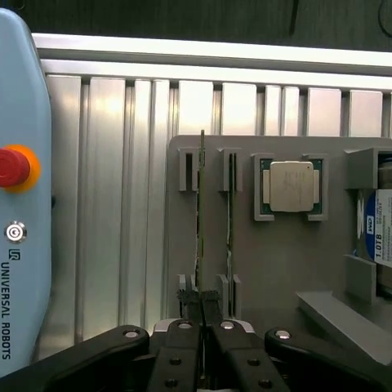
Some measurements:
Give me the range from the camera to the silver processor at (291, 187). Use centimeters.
27.8 centimeters
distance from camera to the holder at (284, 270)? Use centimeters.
29.2 centimeters
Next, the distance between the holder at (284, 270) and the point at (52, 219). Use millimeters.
214 millimeters
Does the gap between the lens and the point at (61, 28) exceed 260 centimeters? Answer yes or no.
No
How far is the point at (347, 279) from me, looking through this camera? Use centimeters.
29.5 centimeters
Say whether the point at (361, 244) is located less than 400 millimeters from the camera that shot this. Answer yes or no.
Yes
